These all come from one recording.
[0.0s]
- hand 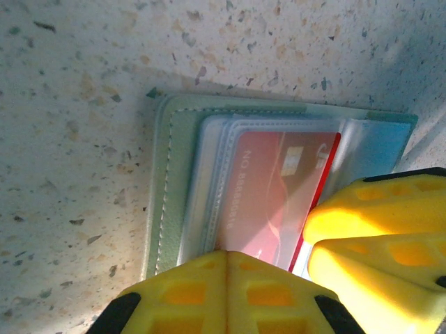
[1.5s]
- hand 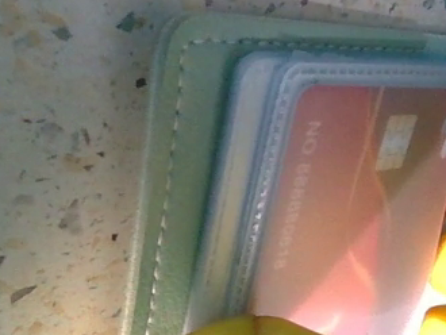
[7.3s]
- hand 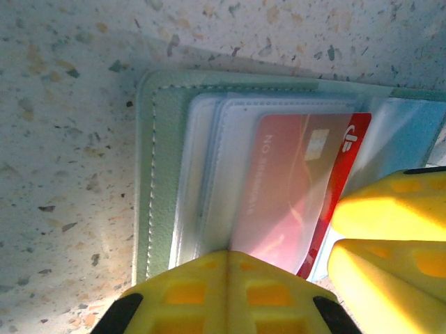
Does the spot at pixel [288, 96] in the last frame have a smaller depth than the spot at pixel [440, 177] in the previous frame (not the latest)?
yes
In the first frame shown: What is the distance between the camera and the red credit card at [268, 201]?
97 millimetres
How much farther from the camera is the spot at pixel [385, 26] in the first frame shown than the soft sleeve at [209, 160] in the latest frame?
35 millimetres
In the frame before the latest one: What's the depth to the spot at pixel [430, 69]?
96 millimetres
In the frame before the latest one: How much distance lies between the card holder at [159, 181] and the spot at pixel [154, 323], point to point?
26 millimetres
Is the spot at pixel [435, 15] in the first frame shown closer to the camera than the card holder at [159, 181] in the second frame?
no
